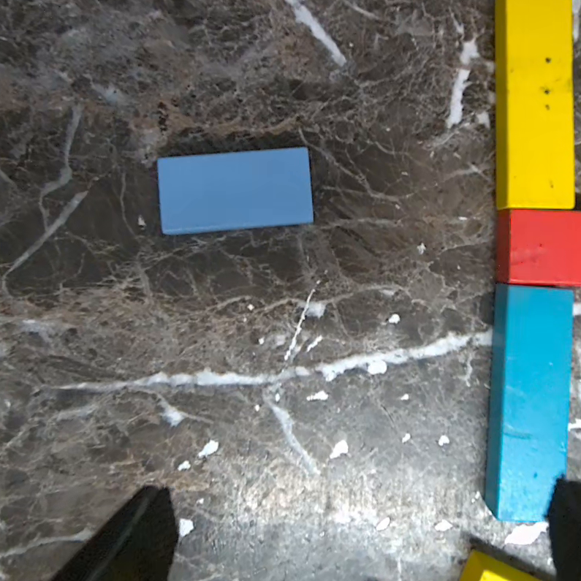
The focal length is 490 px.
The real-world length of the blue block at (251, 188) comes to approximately 60 mm.
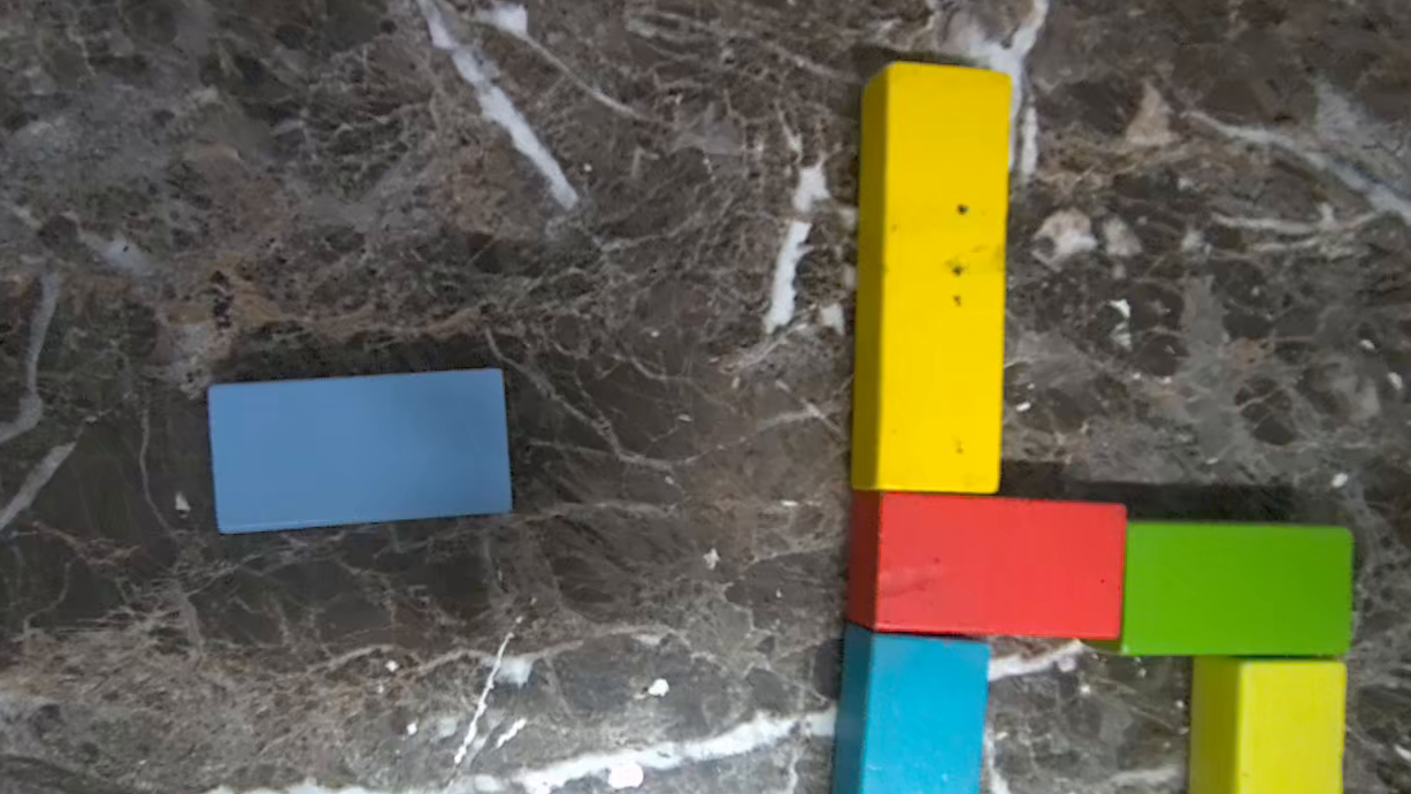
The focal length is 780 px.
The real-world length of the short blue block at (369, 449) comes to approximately 60 mm.
